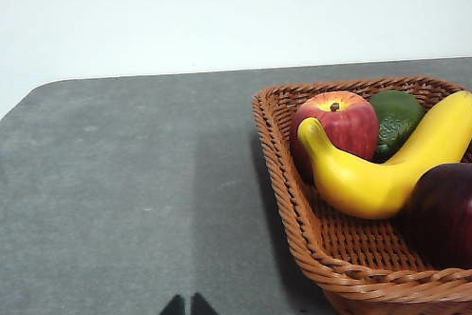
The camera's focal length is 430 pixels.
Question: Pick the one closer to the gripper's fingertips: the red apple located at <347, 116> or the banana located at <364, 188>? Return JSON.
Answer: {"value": "banana"}

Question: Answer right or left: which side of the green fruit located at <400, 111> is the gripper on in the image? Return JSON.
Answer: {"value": "left"}

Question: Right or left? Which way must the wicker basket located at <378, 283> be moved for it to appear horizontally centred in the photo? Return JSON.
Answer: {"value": "left"}

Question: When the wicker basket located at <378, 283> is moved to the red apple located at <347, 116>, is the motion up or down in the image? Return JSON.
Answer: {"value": "up"}

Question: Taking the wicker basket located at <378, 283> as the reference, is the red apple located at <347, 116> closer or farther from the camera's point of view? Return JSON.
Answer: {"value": "farther"}

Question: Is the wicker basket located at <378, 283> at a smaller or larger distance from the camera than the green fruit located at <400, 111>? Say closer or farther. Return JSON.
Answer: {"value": "closer"}

